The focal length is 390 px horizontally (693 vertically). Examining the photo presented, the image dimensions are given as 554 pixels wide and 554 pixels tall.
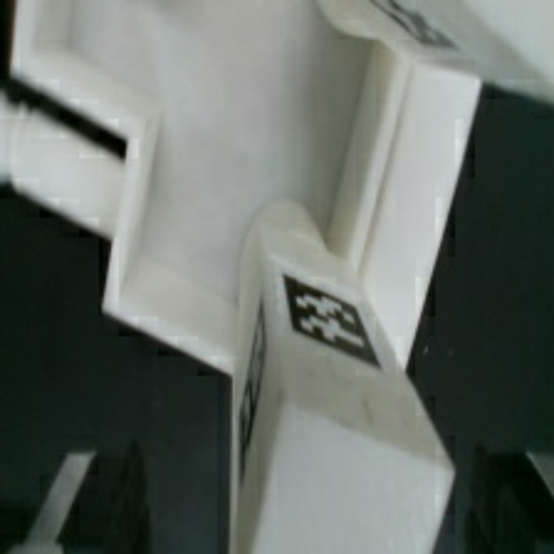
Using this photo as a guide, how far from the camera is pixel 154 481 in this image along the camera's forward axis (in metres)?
0.161

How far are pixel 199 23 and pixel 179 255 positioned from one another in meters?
0.046

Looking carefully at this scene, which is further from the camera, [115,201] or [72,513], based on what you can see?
[115,201]

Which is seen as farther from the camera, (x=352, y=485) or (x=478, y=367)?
(x=478, y=367)

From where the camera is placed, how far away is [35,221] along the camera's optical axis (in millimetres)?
137

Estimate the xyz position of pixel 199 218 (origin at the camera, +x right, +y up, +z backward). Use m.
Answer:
(-0.029, 0.011, -0.140)

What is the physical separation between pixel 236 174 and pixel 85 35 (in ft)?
0.175

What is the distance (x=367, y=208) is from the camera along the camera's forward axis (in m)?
0.120

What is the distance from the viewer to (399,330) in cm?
12.4

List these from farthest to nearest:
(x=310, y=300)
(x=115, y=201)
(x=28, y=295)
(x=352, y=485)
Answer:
(x=28, y=295), (x=115, y=201), (x=310, y=300), (x=352, y=485)

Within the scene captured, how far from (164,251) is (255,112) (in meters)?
0.043

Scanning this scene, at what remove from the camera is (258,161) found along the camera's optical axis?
13.8 centimetres

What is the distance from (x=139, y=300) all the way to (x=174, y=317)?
0.011 m

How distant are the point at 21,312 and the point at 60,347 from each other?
15mm

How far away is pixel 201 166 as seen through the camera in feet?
0.447

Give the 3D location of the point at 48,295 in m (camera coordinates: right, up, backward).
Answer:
(-0.084, -0.005, -0.142)

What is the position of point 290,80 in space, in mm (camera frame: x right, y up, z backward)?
(3, 37, -134)

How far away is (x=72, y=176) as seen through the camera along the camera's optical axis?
0.116 m

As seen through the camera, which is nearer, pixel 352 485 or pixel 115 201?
pixel 352 485

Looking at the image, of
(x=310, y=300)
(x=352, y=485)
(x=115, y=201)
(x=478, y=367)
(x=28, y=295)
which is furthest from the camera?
(x=478, y=367)

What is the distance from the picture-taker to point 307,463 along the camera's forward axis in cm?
6.1

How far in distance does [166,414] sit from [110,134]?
64mm

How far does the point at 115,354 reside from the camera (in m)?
0.149
